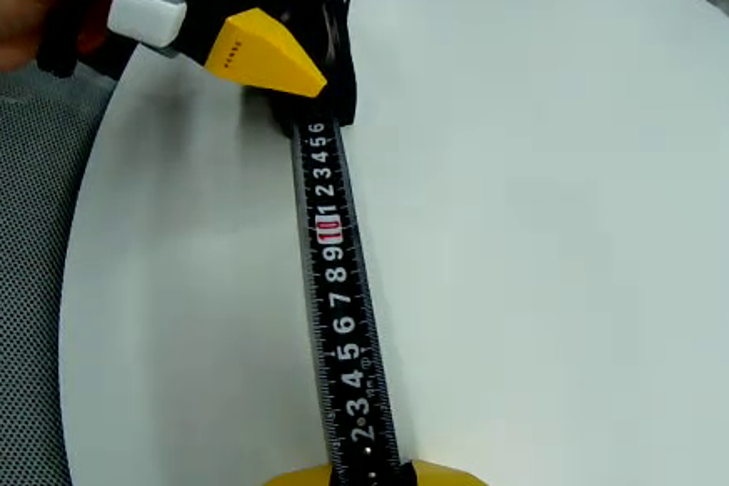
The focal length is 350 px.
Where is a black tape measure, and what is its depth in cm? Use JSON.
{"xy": [351, 381], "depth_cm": 11.9}
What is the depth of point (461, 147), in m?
0.161
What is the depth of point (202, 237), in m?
0.157
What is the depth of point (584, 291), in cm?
13.9
